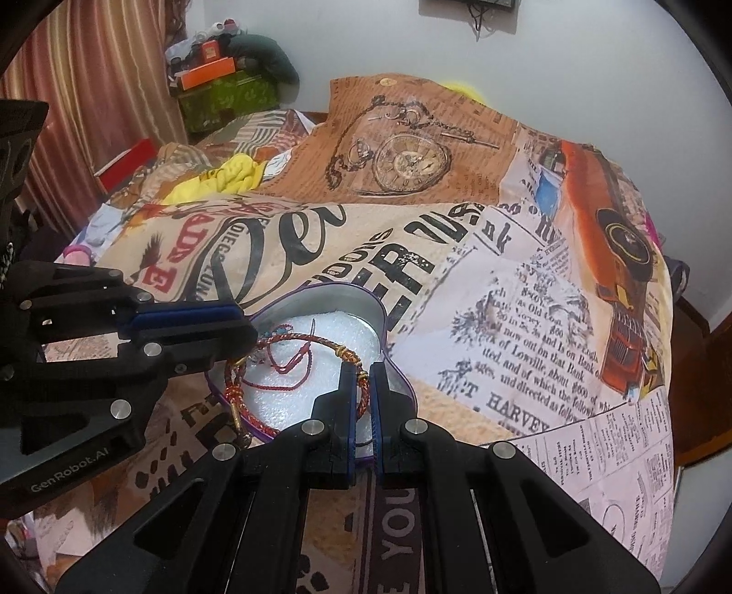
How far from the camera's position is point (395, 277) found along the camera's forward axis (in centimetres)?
19.5

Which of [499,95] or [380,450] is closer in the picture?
[380,450]

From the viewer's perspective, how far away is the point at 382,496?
0.118 m

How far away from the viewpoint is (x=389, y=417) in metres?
0.086

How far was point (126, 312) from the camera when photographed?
0.090m

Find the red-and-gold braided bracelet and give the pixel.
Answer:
(293, 341)

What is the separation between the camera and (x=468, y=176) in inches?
14.02

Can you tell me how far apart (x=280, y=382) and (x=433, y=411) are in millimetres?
84

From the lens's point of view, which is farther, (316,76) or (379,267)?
(316,76)

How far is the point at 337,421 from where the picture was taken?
84 mm

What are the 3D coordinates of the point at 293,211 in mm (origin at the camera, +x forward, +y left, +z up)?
(258, 61, 87)

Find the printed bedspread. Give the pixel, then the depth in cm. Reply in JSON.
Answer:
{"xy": [503, 292], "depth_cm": 19.0}

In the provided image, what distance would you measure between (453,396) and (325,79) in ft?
5.329

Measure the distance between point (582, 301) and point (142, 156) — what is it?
1338 millimetres

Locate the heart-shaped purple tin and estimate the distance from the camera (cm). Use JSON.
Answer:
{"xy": [382, 315], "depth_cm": 15.2}

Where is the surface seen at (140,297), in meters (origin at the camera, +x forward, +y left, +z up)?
(0.099, 0.096, 0.002)

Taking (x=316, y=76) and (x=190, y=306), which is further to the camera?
(x=316, y=76)

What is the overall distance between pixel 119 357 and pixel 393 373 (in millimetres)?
116

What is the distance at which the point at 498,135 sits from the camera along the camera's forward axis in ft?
1.392

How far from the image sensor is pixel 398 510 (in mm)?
111
